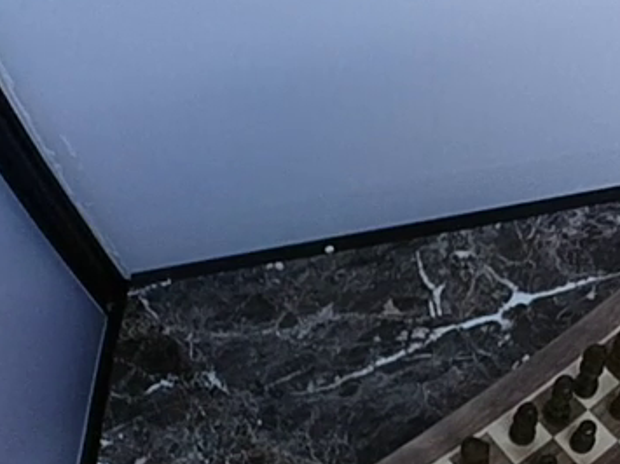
Q: I'm wondering how far the point at (528,327) is from the point at (75,229). (Unit: metres)
A: 0.42 metres
Q: Depth of the point at (549,168) from the viewer? (Unit: metres)
A: 0.51 metres
Q: Where along the depth axis is the point at (89,88), counting from the camera? (Unit: metres)
A: 0.46 metres
Q: How far from the camera would you say the point at (287,328) is? (Unit: metres)
A: 0.50 metres
Q: Estimate the distance between the camera and the point at (528,327). (Unit: metres)
A: 0.44 metres
